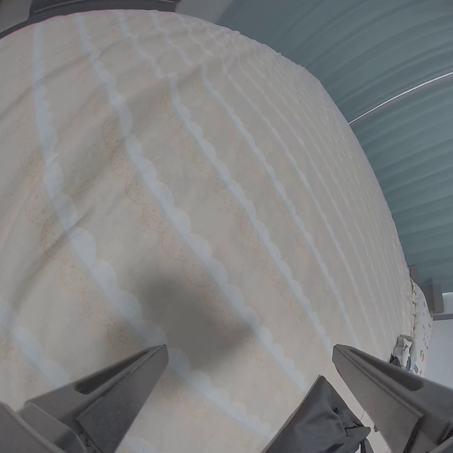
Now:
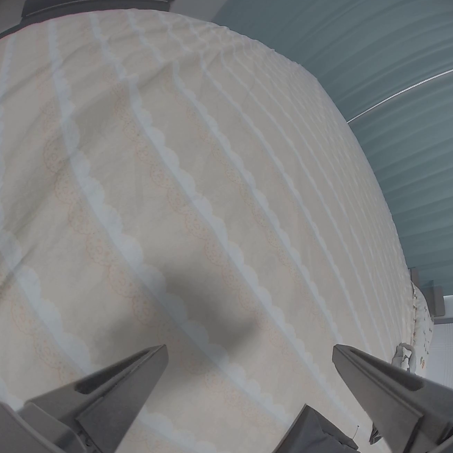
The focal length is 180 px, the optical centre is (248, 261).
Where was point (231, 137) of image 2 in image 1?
[253, 135]
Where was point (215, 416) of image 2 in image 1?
[247, 376]
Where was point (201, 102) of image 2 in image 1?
[228, 103]
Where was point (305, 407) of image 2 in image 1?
[320, 378]
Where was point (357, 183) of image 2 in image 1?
[359, 181]
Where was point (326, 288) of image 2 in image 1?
[334, 271]
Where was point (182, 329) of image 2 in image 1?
[223, 291]
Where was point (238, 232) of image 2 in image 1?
[264, 215]
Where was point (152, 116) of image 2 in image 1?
[190, 112]
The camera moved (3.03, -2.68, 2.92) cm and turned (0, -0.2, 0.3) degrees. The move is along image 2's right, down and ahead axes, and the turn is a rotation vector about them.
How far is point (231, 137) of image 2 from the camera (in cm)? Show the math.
Same point in image 1: (253, 135)
Lens distortion: too large to triangulate
Depth ≈ 20.2 cm
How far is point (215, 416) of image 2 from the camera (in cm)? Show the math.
Same point in image 1: (247, 376)
Lens distortion: too large to triangulate
Depth ≈ 13.3 cm
